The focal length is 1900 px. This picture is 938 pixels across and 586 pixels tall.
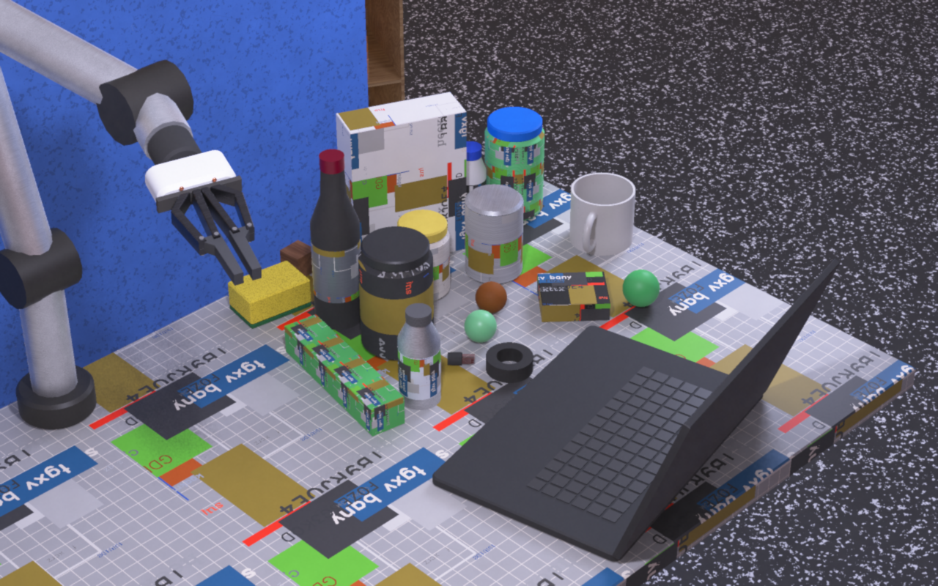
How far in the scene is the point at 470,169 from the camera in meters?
2.489

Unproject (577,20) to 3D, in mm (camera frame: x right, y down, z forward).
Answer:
(279, -701, 4877)

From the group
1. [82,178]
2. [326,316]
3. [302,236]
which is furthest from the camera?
[302,236]

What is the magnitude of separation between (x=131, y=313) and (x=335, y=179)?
1.951 feet

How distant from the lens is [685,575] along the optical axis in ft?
10.355

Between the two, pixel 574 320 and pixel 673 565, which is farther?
pixel 673 565

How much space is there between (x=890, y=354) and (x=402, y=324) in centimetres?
167.7

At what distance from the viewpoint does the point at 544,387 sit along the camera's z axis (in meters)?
2.226

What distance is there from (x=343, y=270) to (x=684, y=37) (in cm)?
266.6

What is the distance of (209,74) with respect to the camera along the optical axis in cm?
263.2

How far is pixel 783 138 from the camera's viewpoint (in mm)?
4368

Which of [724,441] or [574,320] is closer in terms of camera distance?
[724,441]

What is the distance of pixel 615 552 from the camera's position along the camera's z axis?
6.505ft

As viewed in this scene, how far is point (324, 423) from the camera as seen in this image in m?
2.190

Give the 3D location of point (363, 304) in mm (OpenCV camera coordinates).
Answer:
(-125, 14, 2264)

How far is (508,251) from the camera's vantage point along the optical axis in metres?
2.398

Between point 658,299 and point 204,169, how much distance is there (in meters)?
0.742
